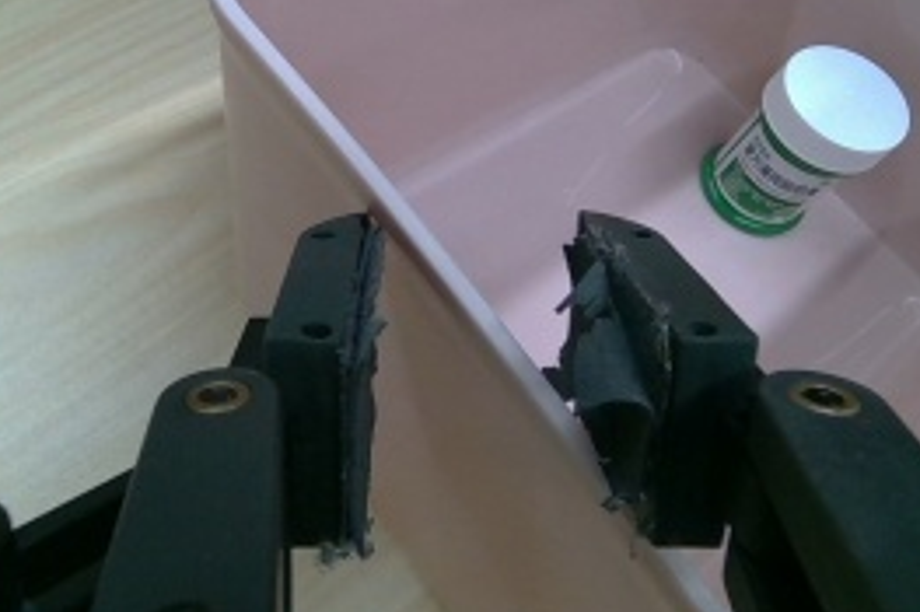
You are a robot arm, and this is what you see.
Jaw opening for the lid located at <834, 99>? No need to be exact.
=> 4 cm or so.
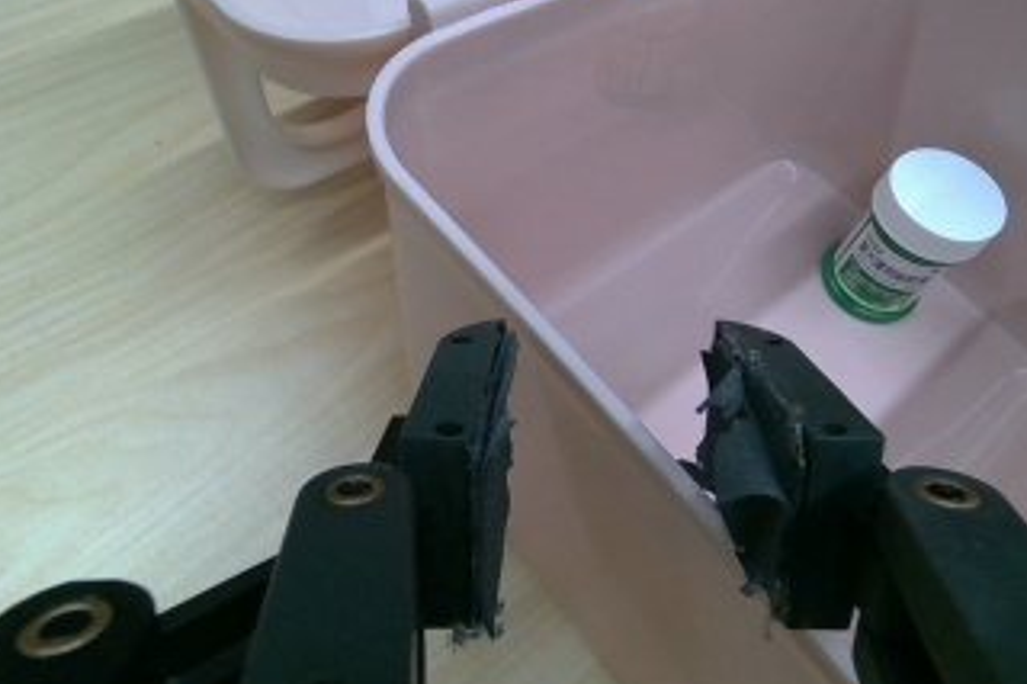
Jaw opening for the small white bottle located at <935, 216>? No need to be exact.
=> 3 cm or so.
